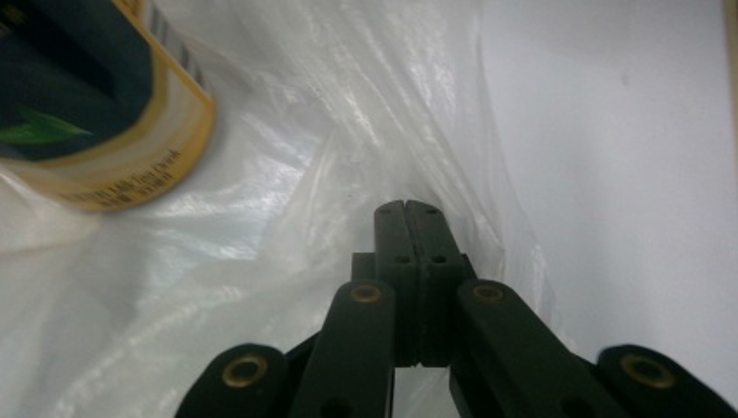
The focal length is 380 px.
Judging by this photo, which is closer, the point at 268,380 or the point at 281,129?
the point at 268,380

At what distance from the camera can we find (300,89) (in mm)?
143

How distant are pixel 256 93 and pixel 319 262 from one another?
7.1 cm

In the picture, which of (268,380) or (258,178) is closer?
(268,380)

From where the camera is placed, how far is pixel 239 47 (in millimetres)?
148

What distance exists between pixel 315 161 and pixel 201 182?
43 mm

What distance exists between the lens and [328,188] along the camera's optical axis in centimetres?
13.7

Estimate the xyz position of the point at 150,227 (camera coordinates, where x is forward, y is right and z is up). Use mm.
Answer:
(136, -79, -6)

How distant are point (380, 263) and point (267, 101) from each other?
96mm

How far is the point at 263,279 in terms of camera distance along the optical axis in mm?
132

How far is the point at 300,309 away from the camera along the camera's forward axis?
0.414 ft

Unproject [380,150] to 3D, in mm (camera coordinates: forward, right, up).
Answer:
(133, 4, 21)

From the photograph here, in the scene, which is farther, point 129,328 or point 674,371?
point 129,328

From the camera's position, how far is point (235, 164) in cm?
14.2

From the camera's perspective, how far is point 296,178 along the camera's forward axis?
0.14 m

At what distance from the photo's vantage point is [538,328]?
62 millimetres

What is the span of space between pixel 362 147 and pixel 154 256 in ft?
0.28

